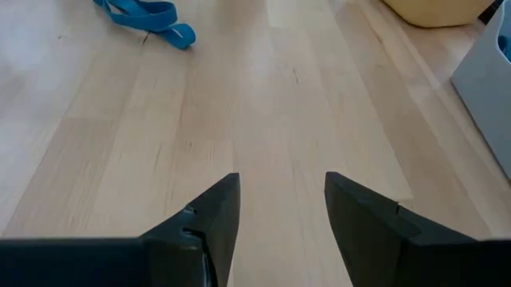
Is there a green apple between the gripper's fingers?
No, there is nothing between the gripper's fingers.

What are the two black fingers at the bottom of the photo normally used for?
They are used for gripping and picking up objects.

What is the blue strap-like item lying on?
A light wooden surface

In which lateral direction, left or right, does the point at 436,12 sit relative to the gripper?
Right, as far as I can tell.

